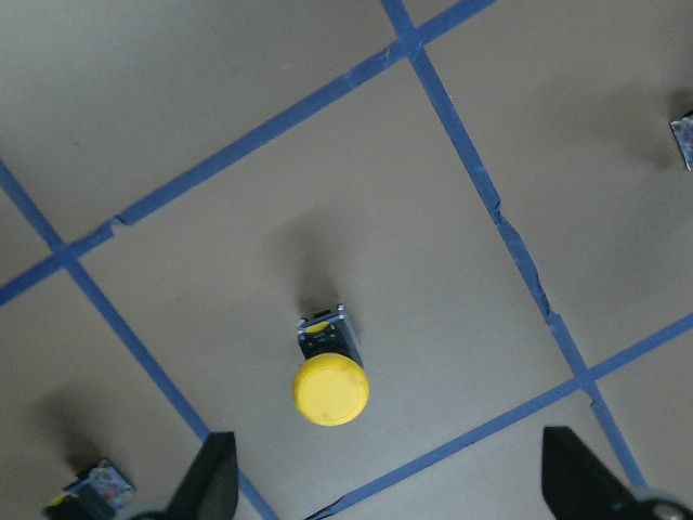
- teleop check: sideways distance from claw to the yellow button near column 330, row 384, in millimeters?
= 21 to the left
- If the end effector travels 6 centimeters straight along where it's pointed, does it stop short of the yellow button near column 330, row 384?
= yes
